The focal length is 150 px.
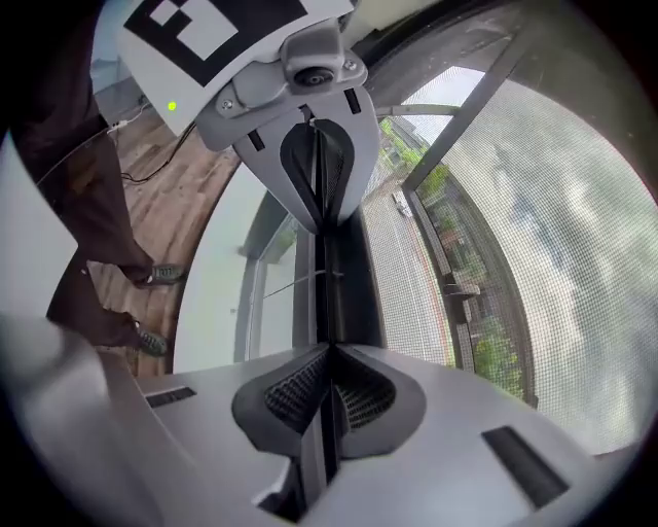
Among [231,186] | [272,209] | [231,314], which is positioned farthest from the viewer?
[231,186]

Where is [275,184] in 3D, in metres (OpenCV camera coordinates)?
(-0.041, -0.059, 0.101)

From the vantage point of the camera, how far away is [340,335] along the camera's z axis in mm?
118

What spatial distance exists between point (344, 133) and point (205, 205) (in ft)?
4.118

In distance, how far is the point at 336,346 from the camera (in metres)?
0.105

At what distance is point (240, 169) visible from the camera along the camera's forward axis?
1.106 meters

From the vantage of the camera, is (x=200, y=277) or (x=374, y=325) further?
(x=200, y=277)

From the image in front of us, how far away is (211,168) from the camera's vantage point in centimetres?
99.9

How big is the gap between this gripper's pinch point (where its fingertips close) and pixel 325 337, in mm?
14

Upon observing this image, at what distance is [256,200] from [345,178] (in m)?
1.242

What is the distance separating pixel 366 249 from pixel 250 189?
1.321 meters

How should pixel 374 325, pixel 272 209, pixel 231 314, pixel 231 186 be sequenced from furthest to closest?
pixel 231 186 > pixel 231 314 > pixel 272 209 > pixel 374 325

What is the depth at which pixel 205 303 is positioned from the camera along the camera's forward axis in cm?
67.8

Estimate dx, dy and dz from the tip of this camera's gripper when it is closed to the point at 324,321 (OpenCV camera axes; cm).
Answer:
(0.1, -0.7, 1.7)

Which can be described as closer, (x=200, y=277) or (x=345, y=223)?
(x=345, y=223)

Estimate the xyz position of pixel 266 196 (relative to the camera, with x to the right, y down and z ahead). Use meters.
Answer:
(-0.243, -0.264, 0.531)

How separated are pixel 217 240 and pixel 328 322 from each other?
100.9 centimetres

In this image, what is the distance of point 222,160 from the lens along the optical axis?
1.094 meters

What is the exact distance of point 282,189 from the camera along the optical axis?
105 mm

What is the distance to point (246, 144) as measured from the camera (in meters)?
0.075

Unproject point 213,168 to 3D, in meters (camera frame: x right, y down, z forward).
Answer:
(-1.014, -0.842, 1.012)

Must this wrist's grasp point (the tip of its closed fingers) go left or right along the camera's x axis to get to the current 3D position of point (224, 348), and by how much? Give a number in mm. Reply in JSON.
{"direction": "left", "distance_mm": 545}

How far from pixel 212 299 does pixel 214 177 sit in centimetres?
99.8

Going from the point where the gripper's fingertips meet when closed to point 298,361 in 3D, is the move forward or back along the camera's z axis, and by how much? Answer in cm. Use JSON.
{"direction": "back", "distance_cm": 3.0}

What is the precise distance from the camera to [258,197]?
1.117 m

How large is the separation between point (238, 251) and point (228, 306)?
13.27 inches

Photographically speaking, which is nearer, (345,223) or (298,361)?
(298,361)
